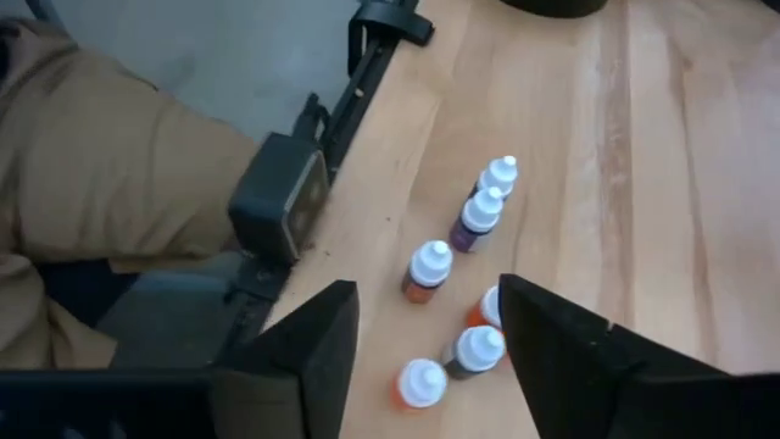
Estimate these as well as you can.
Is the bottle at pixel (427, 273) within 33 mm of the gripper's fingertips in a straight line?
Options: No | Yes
No
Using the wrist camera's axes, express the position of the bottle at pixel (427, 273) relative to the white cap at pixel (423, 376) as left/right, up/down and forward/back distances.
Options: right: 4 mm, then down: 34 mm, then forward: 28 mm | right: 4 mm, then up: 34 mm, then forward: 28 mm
right: 4 mm, then up: 34 mm, then forward: 28 mm
